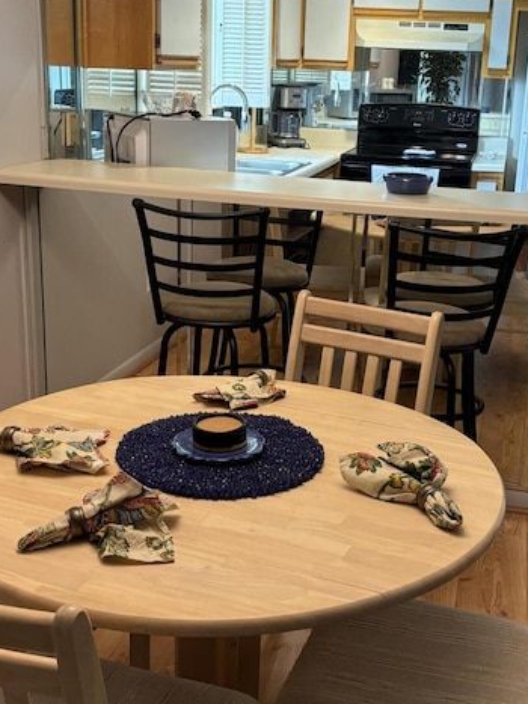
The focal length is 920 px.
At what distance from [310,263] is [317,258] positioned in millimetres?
115

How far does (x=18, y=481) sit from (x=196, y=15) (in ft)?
11.0

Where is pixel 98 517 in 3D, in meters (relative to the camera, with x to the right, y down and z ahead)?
(-0.25, 0.25, 1.42)

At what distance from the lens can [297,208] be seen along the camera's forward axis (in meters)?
3.03

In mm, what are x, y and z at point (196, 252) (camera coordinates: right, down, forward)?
(-299, -447, 4130)

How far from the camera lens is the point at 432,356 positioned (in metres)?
2.08

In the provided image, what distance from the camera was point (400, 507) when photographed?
1562 mm

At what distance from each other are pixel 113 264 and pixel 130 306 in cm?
26

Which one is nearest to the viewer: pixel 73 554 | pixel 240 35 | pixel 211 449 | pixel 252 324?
pixel 73 554

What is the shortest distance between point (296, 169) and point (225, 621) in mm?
3696

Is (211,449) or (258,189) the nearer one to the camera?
(211,449)

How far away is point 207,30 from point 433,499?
3.81 meters

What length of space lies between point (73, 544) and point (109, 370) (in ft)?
9.04

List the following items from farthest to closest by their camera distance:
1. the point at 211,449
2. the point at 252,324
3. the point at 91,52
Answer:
the point at 91,52 > the point at 252,324 > the point at 211,449

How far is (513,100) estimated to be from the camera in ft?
20.3

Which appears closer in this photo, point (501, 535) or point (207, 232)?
point (501, 535)

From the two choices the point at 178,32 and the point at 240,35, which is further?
the point at 240,35

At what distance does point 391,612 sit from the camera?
1714mm

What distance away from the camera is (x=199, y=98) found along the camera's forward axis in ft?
15.9

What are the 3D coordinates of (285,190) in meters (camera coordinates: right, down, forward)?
(0.08, -0.55, 3.13)

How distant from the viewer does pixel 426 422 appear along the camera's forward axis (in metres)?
1.94

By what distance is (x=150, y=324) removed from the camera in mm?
4476

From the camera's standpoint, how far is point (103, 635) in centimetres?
244
